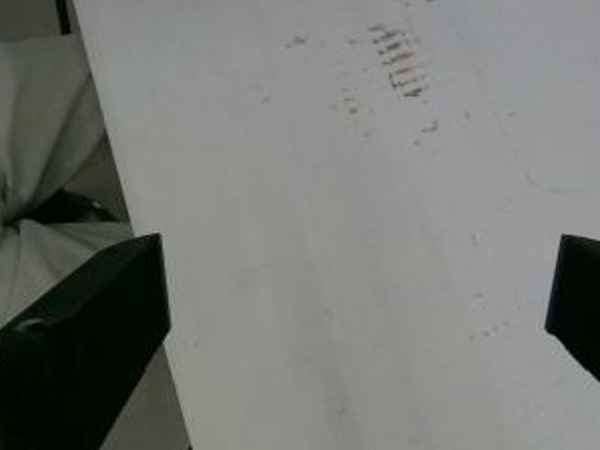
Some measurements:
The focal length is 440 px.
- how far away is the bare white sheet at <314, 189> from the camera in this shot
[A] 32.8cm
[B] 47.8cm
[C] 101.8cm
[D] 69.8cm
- [A]
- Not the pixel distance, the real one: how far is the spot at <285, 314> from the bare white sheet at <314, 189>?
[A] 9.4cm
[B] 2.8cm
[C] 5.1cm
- [A]
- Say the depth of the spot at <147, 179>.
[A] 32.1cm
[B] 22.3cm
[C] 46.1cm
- [A]
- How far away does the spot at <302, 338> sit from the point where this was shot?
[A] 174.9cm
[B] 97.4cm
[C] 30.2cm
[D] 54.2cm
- [C]
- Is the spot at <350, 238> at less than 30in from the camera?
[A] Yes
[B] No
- [A]
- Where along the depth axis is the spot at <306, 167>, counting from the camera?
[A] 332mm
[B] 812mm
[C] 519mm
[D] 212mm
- [A]
